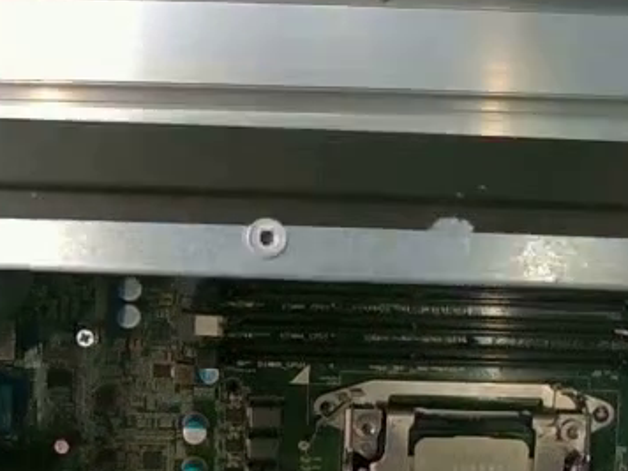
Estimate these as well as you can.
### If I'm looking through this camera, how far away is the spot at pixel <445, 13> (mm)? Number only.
273

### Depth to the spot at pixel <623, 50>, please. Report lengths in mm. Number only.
281

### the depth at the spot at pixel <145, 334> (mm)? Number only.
234

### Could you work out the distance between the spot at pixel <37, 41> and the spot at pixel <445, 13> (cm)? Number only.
15.4

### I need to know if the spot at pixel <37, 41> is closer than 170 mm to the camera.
No

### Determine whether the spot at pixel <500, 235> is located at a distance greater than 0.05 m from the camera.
Yes

